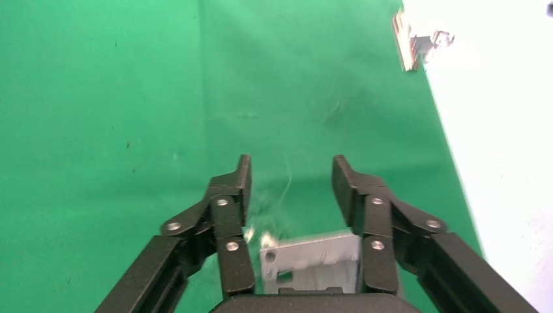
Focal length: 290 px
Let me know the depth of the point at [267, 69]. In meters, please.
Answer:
roughly 0.288 meters
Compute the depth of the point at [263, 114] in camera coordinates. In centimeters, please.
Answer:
roughly 27.6 centimeters
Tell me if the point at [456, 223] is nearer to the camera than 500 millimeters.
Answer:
yes
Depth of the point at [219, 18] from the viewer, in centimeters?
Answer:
roughly 29.9 centimeters
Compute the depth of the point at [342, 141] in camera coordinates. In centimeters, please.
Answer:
roughly 27.5 centimeters
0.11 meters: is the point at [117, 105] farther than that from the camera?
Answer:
yes
